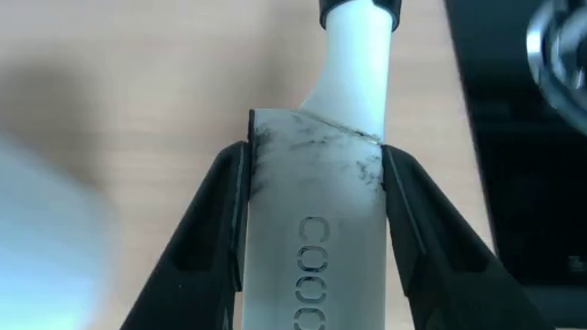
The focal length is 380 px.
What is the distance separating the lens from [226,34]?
45.7 cm

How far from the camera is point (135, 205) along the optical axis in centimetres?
35.6

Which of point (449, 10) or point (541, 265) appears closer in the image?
point (541, 265)

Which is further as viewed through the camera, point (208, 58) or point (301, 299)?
point (208, 58)

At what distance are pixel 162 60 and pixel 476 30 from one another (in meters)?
0.374

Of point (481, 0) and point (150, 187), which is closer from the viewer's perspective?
point (150, 187)

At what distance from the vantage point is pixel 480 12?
0.463 metres

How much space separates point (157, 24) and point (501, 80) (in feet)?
1.341

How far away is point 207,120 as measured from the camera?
15.75 inches

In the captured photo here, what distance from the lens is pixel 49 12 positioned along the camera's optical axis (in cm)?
49.3

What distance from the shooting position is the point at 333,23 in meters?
0.143

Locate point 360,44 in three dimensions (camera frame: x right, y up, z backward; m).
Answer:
(0.024, 0.044, -0.139)

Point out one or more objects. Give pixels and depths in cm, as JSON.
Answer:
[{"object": "white knife", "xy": [358, 64], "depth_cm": 13.7}]

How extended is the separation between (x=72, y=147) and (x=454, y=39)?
0.443 m

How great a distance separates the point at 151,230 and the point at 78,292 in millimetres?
80

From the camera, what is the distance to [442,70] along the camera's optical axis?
42.3 centimetres

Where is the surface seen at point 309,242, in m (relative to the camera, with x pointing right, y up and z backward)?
(0.005, -0.025, -0.121)

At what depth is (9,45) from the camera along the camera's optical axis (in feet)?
1.525
